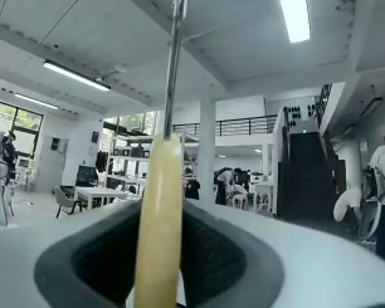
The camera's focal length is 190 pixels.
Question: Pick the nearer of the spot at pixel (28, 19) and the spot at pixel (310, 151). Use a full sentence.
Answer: Comparing how far the spot at pixel (28, 19) and the spot at pixel (310, 151) are from the camera, the nearer is the spot at pixel (28, 19).

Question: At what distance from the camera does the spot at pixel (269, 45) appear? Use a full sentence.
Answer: The camera depth at the spot at pixel (269, 45) is 2.13 m.

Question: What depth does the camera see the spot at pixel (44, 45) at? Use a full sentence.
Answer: The camera sees the spot at pixel (44, 45) at a depth of 2.03 m.

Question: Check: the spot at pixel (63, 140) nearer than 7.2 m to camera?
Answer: yes

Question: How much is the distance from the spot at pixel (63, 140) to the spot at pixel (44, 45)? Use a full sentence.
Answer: Measured in 3D, the distance from the spot at pixel (63, 140) to the spot at pixel (44, 45) is 3.90 m.

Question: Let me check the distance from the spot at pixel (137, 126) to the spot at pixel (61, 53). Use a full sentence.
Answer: In the real scene, the spot at pixel (137, 126) and the spot at pixel (61, 53) are separated by 3.52 m, point to point.

